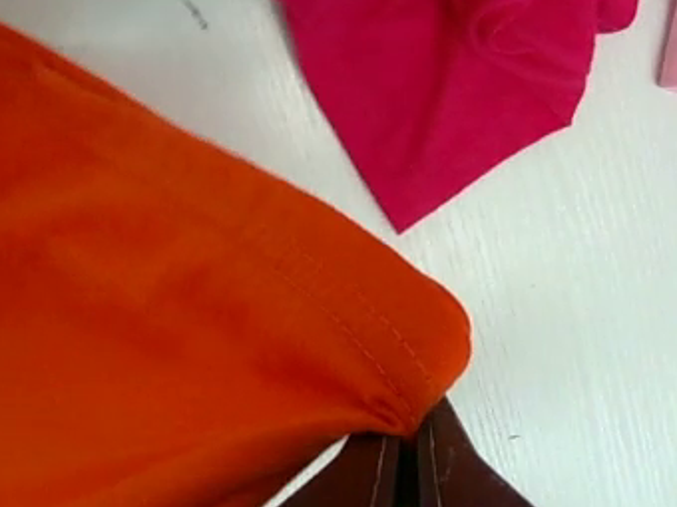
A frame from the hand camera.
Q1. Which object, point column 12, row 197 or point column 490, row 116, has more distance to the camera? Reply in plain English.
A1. I'd go with point column 490, row 116.

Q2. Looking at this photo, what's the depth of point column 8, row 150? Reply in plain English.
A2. Depth: 23.2 cm.

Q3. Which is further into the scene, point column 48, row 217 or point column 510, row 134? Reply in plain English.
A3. That's point column 510, row 134.

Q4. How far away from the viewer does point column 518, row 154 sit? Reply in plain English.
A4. 32.8 cm.

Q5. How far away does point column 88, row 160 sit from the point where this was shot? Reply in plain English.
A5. Roughly 21.9 cm from the viewpoint.

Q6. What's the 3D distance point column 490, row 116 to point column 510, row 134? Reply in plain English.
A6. I get 1.2 cm.

